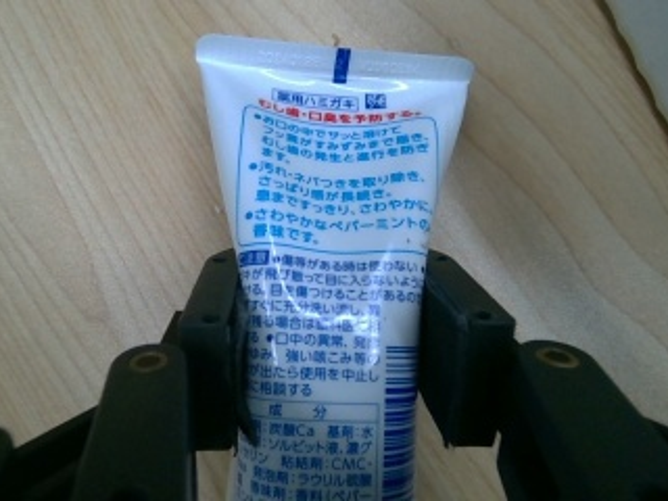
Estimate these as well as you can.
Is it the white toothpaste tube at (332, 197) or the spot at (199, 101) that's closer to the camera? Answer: The white toothpaste tube at (332, 197)
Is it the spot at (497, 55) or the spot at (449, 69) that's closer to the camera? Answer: The spot at (449, 69)
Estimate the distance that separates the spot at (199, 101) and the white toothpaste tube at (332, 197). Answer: 5.7 centimeters
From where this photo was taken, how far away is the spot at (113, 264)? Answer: 10.8 centimeters
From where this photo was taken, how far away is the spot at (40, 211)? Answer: 10.7 centimeters
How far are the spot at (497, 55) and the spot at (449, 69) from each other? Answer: 4.7 centimeters
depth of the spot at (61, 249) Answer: 10.7 centimeters
